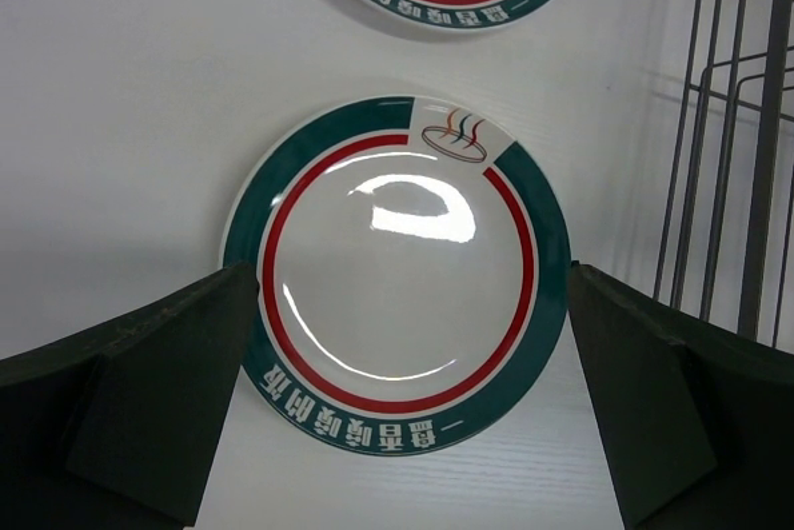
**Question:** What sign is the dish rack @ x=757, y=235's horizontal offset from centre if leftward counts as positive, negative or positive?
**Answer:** negative

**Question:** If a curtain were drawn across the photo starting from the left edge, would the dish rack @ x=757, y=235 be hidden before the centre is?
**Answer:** no

